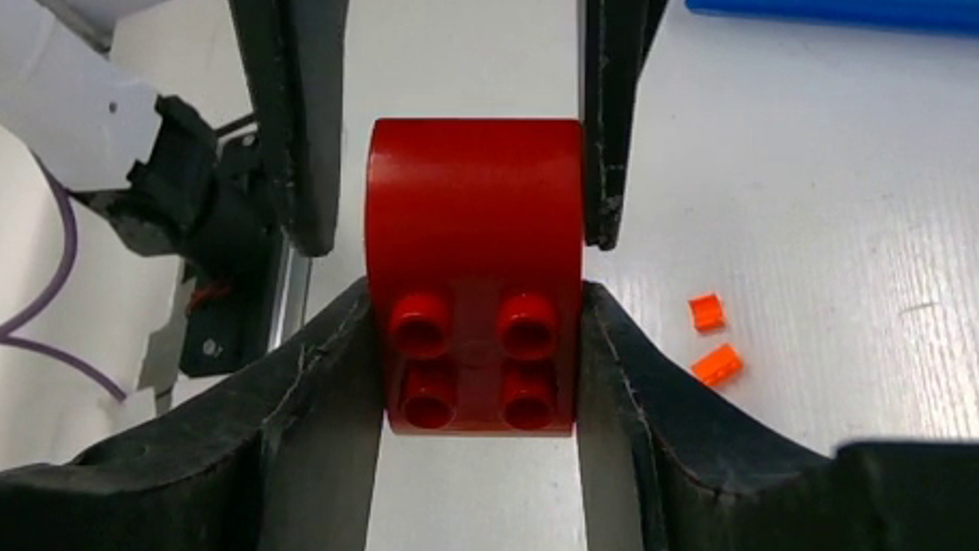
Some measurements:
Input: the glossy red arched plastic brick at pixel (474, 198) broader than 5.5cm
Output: Nope
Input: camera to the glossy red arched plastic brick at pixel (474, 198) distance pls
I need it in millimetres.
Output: 121
